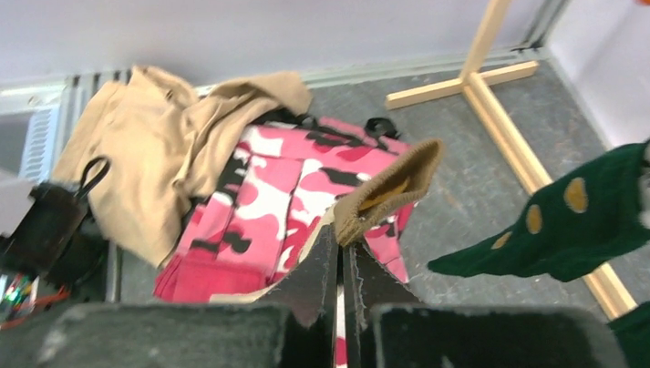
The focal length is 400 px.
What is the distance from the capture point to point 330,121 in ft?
1.879

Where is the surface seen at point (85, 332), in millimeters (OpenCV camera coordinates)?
(-20, 12, 34)

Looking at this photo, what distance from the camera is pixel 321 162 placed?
50.5 cm

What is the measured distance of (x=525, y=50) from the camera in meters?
0.711

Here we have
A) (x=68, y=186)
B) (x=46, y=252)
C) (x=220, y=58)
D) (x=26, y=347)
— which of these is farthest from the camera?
(x=220, y=58)

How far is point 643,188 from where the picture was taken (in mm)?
136

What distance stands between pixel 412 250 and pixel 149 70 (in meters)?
0.466

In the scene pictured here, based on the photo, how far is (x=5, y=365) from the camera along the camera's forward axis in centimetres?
42.6

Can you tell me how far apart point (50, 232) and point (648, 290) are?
0.678 meters

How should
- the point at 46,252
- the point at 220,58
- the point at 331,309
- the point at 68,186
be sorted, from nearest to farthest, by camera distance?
the point at 331,309, the point at 46,252, the point at 68,186, the point at 220,58

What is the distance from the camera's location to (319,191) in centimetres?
48.7

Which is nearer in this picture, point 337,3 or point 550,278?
point 550,278

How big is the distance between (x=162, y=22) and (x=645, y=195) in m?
0.615

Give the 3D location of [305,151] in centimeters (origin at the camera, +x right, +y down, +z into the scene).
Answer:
(-2.4, -4.2, 51.2)

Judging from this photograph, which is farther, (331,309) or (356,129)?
(356,129)

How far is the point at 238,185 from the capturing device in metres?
0.486

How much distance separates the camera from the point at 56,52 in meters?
0.593

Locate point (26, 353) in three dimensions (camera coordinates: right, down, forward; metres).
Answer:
(-0.315, 0.180, 0.430)

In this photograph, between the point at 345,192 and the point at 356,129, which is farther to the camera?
the point at 356,129

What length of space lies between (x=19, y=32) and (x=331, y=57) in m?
0.448

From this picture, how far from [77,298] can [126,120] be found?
0.720ft

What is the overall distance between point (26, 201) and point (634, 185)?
435 mm

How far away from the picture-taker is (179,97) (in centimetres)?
57.1
